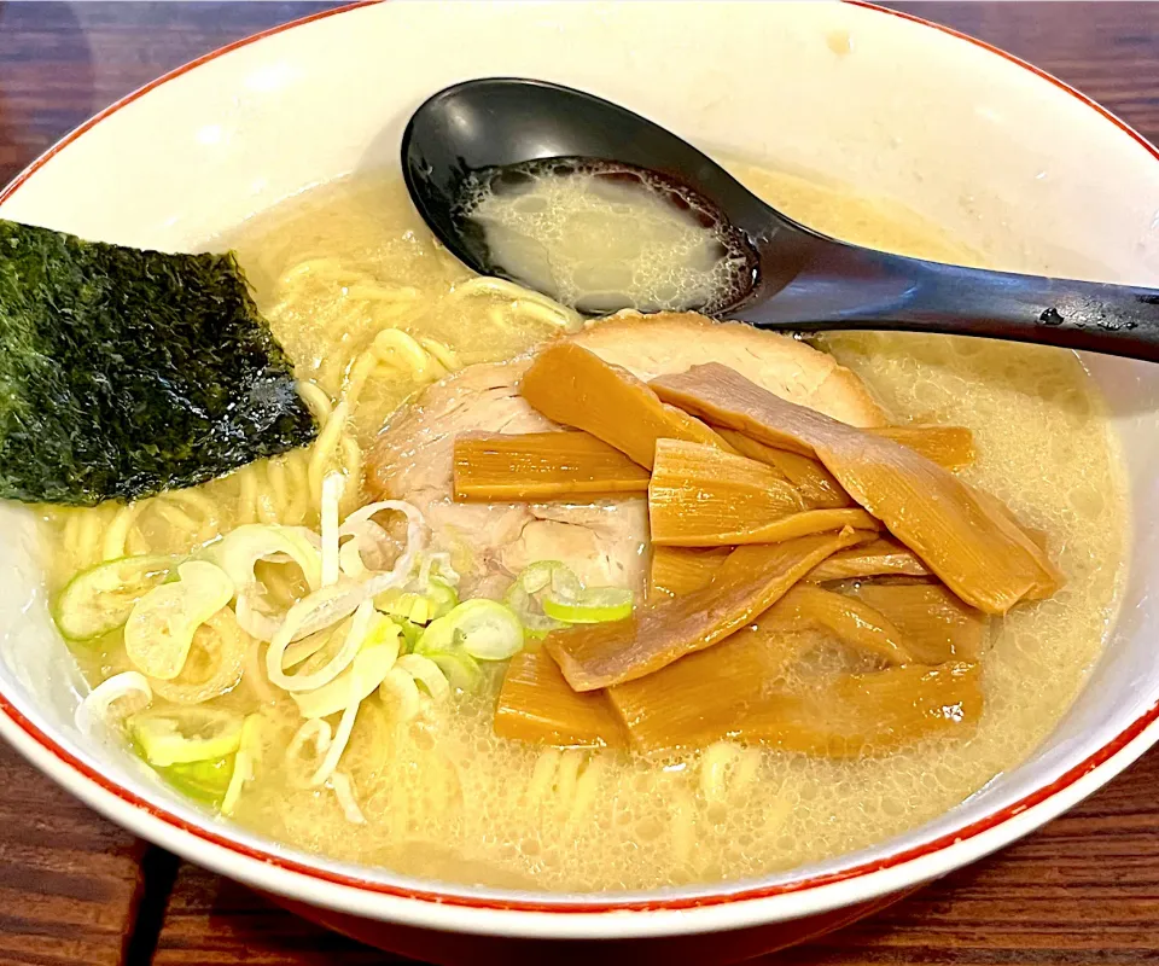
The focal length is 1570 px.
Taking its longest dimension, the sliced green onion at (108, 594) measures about 2cm.
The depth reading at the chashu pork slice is 25cm.
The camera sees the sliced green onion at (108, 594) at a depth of 24cm.
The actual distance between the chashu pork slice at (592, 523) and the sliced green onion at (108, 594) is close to 7cm.
